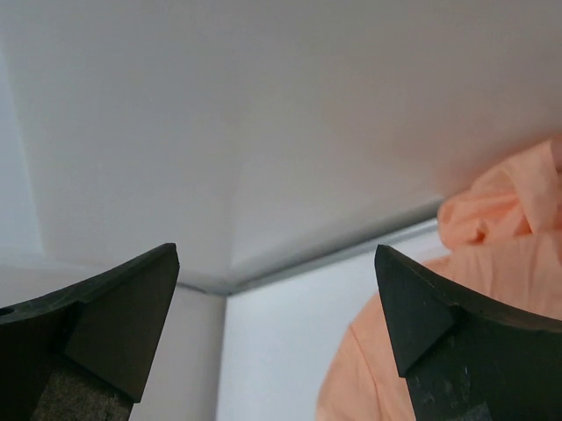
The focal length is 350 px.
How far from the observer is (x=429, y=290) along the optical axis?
0.093 meters

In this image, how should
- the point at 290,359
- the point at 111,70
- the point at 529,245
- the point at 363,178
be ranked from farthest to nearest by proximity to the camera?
the point at 290,359 > the point at 363,178 > the point at 529,245 > the point at 111,70

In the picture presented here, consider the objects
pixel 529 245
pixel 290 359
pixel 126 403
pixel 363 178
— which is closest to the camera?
pixel 126 403

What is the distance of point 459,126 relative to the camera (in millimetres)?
329

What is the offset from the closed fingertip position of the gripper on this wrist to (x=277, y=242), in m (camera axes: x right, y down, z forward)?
(-0.014, 0.044, 0.485)

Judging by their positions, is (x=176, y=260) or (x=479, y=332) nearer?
(x=479, y=332)

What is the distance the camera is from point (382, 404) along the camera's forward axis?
0.441 metres

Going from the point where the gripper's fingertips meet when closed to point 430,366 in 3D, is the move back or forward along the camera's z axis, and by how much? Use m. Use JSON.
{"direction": "back", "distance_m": 0.058}

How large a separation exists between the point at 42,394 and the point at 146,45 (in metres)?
0.262

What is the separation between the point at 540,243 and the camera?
345 millimetres

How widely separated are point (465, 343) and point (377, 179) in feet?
1.202

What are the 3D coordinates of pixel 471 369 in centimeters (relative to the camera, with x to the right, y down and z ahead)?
(3.8, 3.4, 7.1)

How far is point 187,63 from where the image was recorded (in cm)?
27.7

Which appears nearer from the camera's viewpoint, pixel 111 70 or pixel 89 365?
pixel 89 365

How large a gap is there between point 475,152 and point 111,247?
2.193 ft

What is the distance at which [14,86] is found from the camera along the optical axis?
1.023ft

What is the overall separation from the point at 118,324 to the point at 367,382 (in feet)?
1.510

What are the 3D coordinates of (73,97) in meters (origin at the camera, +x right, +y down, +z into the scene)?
(-0.203, -0.104, 0.321)

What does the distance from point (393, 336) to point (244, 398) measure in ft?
2.561

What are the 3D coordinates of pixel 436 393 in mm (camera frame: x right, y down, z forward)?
(38, 48, 87)

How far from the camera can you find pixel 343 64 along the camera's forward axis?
0.268 metres

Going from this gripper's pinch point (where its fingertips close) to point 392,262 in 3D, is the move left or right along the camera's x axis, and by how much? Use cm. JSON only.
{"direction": "right", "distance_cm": 4.4}

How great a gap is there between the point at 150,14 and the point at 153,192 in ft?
0.929

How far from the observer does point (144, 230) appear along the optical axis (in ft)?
2.001

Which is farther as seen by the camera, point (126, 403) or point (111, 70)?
point (111, 70)

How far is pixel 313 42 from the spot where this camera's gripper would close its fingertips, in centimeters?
17.6

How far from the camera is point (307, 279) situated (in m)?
0.717
